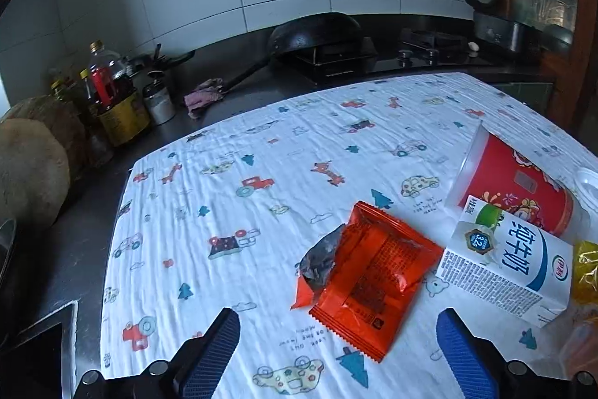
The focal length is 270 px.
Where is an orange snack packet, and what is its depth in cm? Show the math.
Pixel: (381, 260)
Endpoints: (334, 260), (409, 302)
Apparent size = sqrt((409 - 334)**2 + (302 - 260)**2) = 86 px
Real size ~ 6.4 cm
Depth = focal length * real size / apparent size = 270 * 6.4 / 86 = 20.1 cm
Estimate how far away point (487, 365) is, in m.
0.072
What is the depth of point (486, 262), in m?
0.169
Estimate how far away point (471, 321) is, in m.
0.185
